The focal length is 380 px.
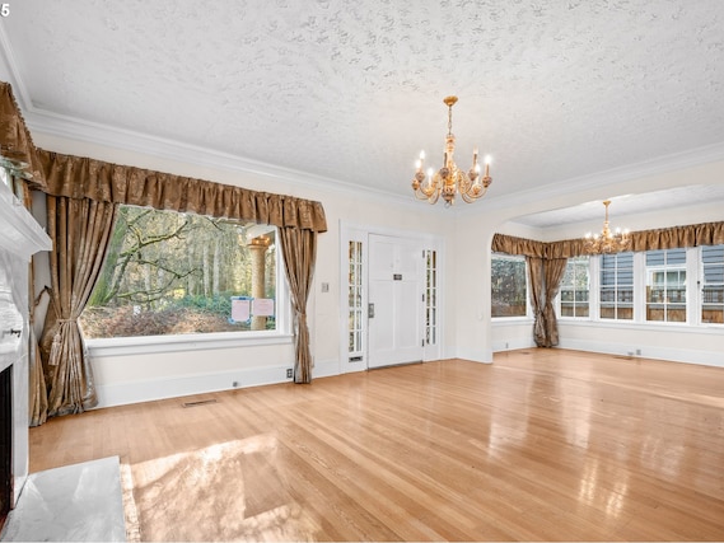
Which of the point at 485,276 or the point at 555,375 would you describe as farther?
the point at 485,276

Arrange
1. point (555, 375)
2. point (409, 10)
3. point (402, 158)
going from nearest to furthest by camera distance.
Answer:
point (409, 10), point (402, 158), point (555, 375)

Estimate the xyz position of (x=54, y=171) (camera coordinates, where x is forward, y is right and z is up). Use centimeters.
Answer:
(354, -291, 95)

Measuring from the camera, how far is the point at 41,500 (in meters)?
2.09

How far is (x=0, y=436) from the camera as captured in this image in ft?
6.36

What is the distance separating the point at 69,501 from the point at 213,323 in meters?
2.62

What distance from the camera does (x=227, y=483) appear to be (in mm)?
2361

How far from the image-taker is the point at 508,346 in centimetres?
817

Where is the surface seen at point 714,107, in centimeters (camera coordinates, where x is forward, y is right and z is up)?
(337, 312, 145)

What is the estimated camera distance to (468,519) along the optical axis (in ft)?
6.66

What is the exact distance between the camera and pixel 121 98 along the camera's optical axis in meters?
3.27

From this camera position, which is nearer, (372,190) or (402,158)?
(402,158)

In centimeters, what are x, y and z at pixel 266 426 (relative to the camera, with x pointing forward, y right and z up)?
(334, -85, -138)

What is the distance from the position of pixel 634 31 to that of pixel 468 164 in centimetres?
238

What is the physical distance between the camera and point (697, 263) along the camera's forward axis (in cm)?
684

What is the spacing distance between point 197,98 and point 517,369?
5.73 metres

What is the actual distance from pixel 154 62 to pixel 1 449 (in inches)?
103

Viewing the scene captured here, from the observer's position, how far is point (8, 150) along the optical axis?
8.74ft

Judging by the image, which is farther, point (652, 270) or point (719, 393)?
point (652, 270)

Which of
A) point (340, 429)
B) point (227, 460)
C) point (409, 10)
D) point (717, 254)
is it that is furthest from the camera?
point (717, 254)

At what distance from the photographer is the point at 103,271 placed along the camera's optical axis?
13.1 feet

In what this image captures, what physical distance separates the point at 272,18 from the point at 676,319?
8382 mm

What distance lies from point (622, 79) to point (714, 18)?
662 millimetres
